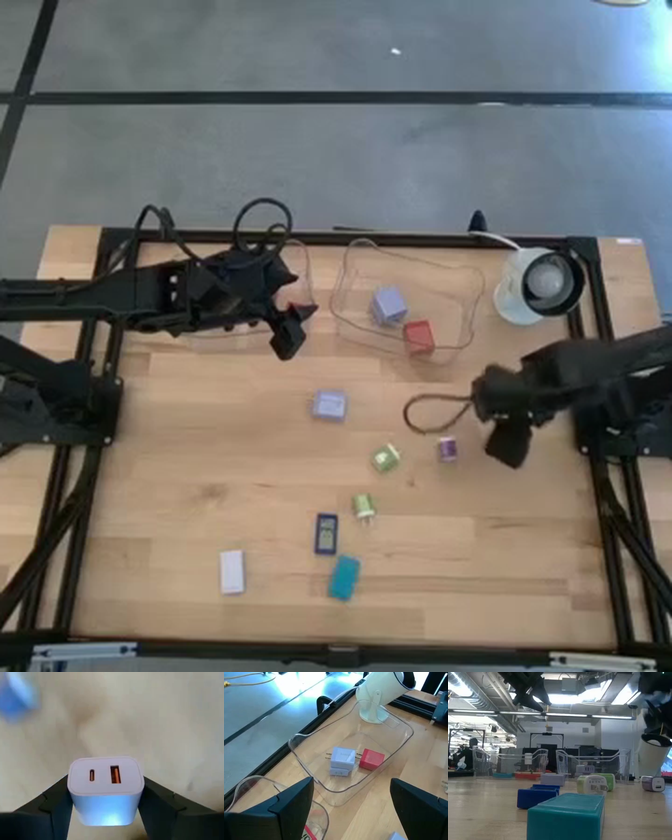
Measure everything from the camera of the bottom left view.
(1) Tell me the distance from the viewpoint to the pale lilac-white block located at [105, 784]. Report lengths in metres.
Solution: ~0.084m.
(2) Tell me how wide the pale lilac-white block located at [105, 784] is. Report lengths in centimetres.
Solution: ~3.9cm.
